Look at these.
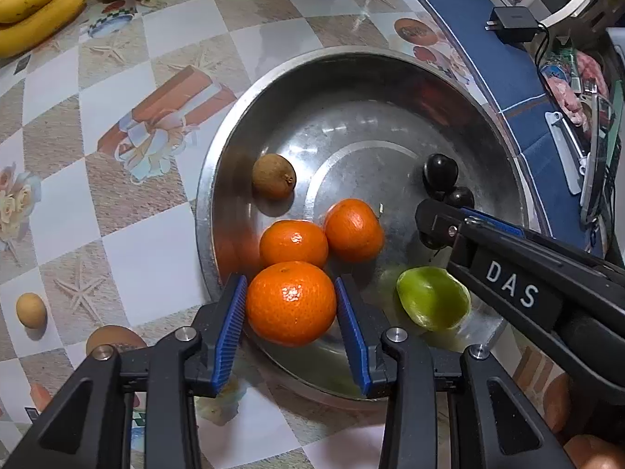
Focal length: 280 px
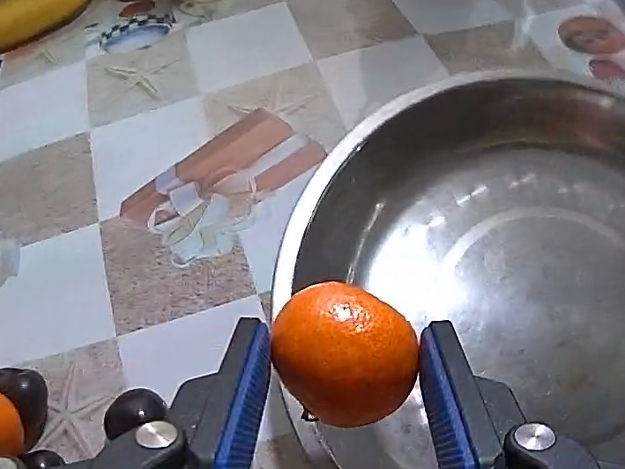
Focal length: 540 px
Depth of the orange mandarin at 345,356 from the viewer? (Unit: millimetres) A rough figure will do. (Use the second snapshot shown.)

About 112mm

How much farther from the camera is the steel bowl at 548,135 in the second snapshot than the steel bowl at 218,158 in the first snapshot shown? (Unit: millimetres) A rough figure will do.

114mm

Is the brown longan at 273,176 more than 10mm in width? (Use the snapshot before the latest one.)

Yes

